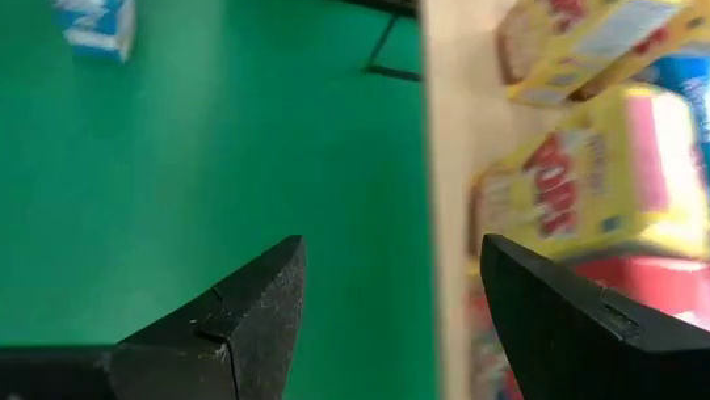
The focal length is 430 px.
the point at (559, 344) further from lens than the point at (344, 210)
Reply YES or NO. NO
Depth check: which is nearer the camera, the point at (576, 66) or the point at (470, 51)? It's the point at (576, 66).
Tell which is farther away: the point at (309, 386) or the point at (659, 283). The point at (309, 386) is the farther one.
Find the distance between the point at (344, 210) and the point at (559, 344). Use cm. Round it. Somewhere around 35 cm.
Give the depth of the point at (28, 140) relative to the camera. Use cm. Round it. Approximately 35 cm.
